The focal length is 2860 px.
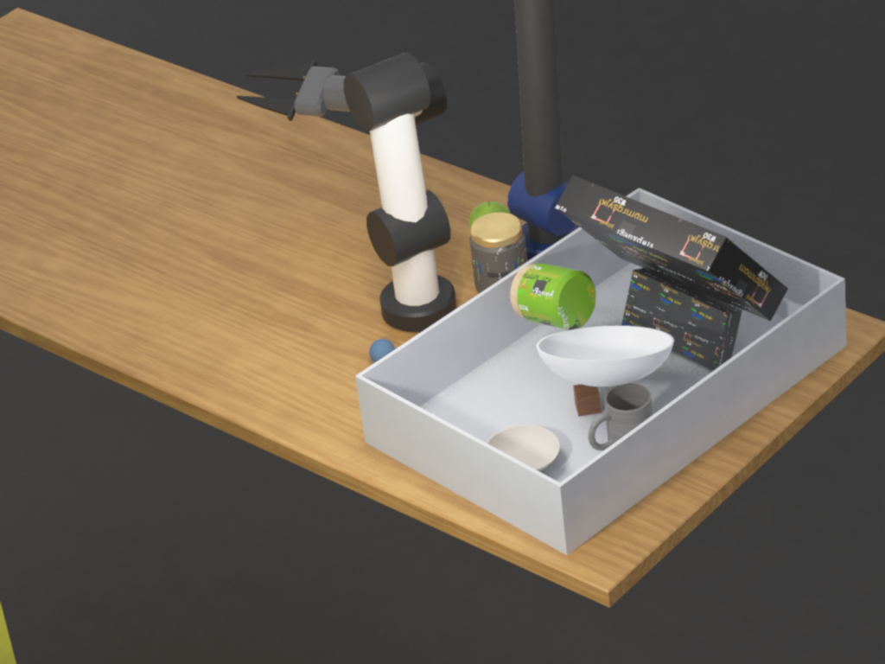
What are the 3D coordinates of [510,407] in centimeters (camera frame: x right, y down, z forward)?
(9.9, 11.0, 414.7)

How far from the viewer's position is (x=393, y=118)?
13.572ft

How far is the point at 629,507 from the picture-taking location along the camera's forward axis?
3.939 meters

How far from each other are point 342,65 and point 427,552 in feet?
5.692

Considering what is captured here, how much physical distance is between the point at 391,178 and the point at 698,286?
0.478 meters

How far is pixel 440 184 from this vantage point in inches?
183.19

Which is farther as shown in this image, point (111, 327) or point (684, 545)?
point (684, 545)

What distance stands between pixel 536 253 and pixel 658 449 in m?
0.571

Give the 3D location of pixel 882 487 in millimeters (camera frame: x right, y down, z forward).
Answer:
(784, 276, 5082)

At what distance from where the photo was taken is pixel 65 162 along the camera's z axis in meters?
4.828

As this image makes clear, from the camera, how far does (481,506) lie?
397.2 centimetres

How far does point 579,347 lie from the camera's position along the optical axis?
13.515 ft

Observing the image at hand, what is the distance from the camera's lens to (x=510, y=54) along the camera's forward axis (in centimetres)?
643.5

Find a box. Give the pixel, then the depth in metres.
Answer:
(672, 247), 3.998 metres

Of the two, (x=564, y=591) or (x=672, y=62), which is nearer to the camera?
(x=564, y=591)

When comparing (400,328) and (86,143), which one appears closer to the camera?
(400,328)

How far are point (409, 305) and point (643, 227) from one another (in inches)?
17.84

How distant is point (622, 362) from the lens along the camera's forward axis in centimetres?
395.1
